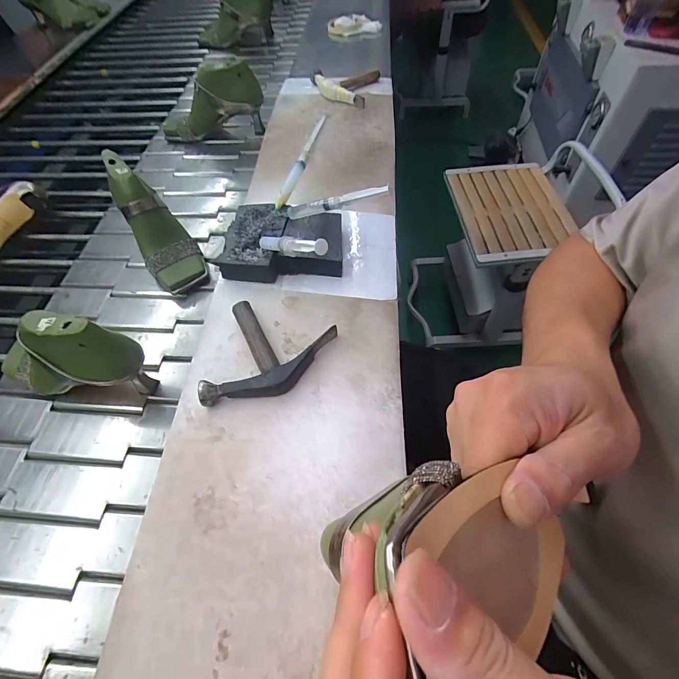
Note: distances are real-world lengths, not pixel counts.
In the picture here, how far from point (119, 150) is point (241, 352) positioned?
70.3 centimetres

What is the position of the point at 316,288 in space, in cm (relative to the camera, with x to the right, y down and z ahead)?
(-3.2, -7.0, 50.2)

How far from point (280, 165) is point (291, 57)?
598mm

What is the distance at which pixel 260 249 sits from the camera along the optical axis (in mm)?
498

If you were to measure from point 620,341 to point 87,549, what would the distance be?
0.551 metres

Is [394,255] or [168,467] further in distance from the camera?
[394,255]

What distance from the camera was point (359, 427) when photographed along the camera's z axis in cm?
39.0

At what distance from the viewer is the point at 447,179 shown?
1032 millimetres

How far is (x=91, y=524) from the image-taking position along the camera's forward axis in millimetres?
401

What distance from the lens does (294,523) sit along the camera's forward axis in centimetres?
34.5

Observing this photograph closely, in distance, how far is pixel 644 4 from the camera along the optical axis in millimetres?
1062

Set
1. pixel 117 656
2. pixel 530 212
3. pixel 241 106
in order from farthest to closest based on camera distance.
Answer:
1. pixel 530 212
2. pixel 241 106
3. pixel 117 656

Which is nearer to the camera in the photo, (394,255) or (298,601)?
(298,601)

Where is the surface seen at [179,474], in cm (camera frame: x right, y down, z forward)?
(-16.2, 13.7, 37.1)

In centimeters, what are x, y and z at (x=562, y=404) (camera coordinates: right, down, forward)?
(10.9, 3.2, 17.9)

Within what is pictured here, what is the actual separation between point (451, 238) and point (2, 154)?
1.892m

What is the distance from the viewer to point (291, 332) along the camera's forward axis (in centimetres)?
45.8

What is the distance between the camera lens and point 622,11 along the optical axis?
3.866ft

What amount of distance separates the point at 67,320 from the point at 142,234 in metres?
0.216

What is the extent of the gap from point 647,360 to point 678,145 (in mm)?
1401

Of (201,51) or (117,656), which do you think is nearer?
(117,656)

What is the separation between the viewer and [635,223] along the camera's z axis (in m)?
0.305

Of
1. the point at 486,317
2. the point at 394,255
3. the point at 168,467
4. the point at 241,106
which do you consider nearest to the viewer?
the point at 168,467
